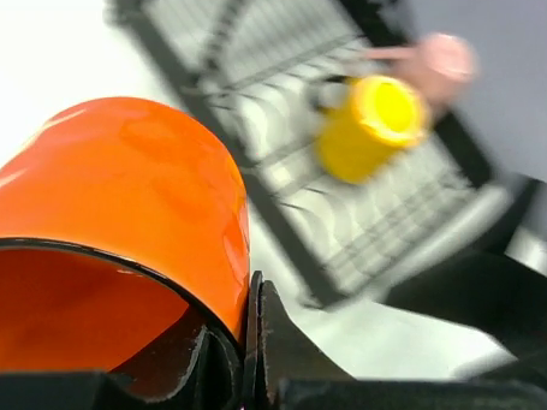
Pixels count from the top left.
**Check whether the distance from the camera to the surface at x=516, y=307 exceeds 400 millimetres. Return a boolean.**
false

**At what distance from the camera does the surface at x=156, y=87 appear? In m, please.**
0.503 metres

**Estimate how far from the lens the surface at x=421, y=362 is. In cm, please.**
50.0 centimetres

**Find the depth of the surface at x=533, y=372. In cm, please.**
18.6 centimetres

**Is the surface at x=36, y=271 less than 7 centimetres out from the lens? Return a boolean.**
false

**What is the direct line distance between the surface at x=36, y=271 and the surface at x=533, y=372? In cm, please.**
19.2 centimetres

